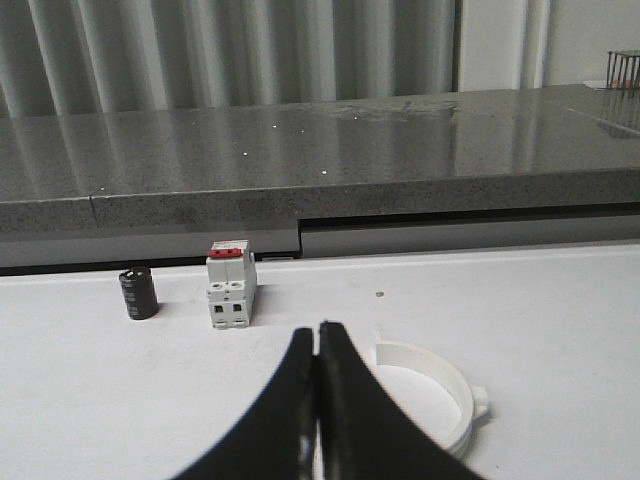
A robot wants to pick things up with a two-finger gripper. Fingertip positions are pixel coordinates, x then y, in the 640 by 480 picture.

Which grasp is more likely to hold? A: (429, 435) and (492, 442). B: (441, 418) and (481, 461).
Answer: B

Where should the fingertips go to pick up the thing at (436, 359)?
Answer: [[418, 386], [463, 369]]

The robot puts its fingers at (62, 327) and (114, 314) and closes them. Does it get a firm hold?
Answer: No

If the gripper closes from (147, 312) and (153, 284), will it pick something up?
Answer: Yes

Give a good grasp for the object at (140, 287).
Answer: [[116, 304], [164, 294]]

